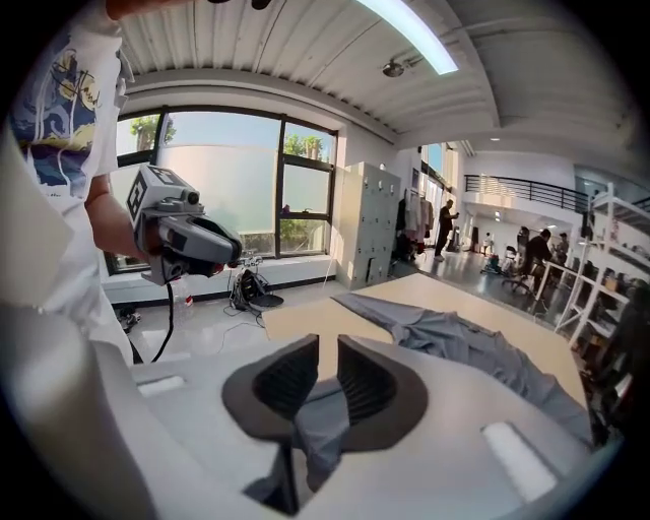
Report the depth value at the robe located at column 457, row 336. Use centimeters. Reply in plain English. From where the picture was taken, the robe located at column 457, row 336 is about 36.2 cm away.
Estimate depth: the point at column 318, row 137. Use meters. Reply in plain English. The range from the camera to the point at column 318, row 137 is 2.117 m.
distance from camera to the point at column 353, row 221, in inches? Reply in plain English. Measured from the camera, the point at column 353, row 221 is 82.7 in away.
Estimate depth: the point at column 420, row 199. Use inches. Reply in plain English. The point at column 420, row 199 sits 114.9 in from the camera.
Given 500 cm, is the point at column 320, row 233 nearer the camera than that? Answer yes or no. yes
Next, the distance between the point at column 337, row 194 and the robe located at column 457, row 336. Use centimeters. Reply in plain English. Going straight from the point at column 337, row 194 to the robe located at column 457, row 336 covers 239.8 cm.
